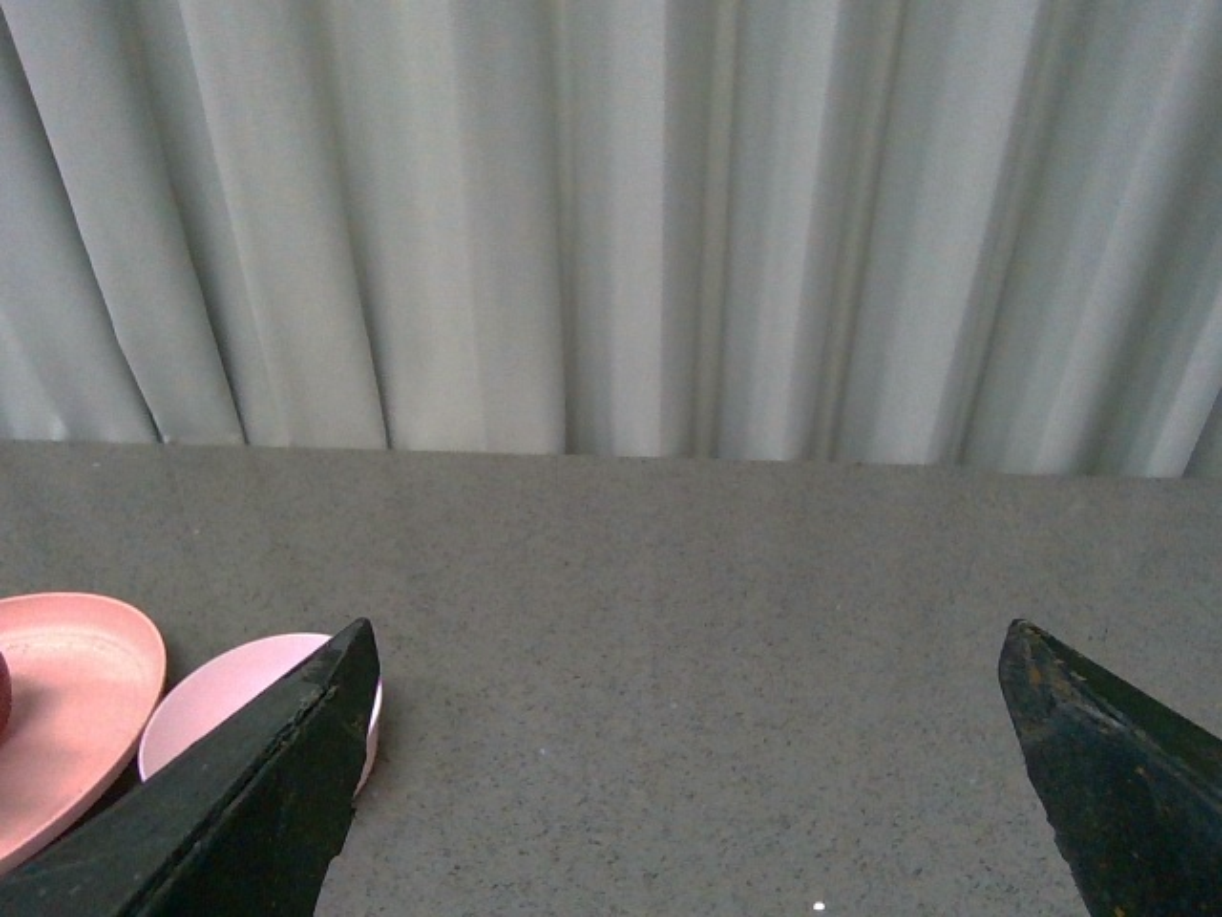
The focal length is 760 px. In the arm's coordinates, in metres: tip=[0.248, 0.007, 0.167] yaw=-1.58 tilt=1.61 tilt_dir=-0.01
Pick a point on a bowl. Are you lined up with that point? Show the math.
Bowl: pixel (226, 682)
Where the gripper would land, going straight down: below the image
Gap right in the image ~ -0.232 m
Gap up in the image ~ 0.243 m
Image right, in the arm's axes = (cos(yaw), sin(yaw)) = (cos(-1.58), sin(-1.58)) = (-0.009, -1.000)
Image up, in the arm's axes = (-sin(yaw), cos(yaw)) = (1.000, -0.009)
Move = gap right * image right + gap up * image up = -0.232 * (-0.009, -1.000) + 0.243 * (1.000, -0.009) = (0.245, 0.230) m
New position = tip + move = (0.248, 0.007) + (0.245, 0.230) = (0.493, 0.237) m
Distance to move = sqrt(0.245**2 + 0.230**2) = 0.336 m
Lined up (within 0.02 m)? 0.336 >= 0.02, so no
